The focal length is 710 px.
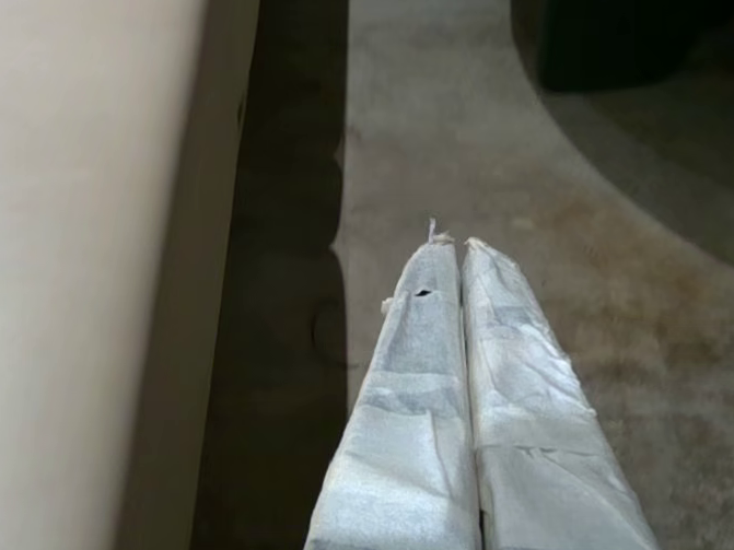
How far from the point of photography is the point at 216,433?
2.448 ft

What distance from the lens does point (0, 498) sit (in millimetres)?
273

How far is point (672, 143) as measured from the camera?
1031mm

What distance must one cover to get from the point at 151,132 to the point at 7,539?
0.222 meters

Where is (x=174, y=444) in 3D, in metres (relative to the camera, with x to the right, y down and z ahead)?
(-0.113, 0.101, 0.417)

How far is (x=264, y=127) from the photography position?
1001 millimetres

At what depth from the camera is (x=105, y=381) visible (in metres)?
0.313

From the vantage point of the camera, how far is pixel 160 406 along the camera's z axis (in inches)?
14.34

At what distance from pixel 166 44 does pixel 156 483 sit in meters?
0.262

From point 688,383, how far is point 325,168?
53.1 cm

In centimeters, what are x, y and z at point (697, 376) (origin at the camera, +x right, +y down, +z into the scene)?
(38.8, 12.0, 81.2)

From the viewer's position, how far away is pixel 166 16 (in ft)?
1.501

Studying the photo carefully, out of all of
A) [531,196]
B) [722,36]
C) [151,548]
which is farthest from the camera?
[722,36]

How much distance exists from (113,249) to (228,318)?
0.481 m

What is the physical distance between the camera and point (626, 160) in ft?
3.306

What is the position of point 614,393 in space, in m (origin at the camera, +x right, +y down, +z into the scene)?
(0.283, 0.136, 0.795)

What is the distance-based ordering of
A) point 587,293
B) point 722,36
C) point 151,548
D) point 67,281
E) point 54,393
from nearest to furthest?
point 54,393, point 67,281, point 151,548, point 587,293, point 722,36

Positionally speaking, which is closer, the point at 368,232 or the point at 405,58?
the point at 368,232

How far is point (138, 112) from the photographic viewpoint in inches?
15.84

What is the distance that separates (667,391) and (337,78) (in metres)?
0.638

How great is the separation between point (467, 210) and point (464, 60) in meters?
0.303

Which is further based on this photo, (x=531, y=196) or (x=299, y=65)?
(x=299, y=65)

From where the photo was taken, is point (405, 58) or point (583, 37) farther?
point (405, 58)
